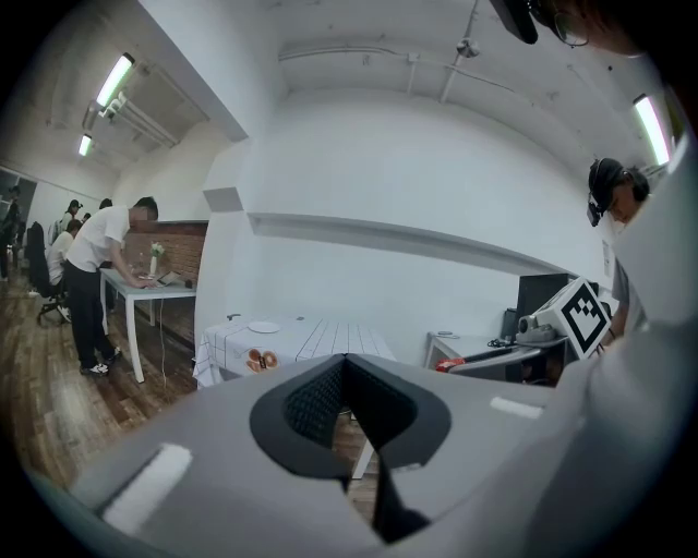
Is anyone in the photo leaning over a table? Yes, a person on the left is leaning over a white table.
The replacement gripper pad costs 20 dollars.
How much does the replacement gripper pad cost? 20 dollars
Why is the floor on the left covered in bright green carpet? It isn't; it's brown wood-look flooring.
The plate at (263, 326) is it farther from camera than pixel (362, 253)? Nope
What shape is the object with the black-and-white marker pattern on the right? It is shaped like a cube.
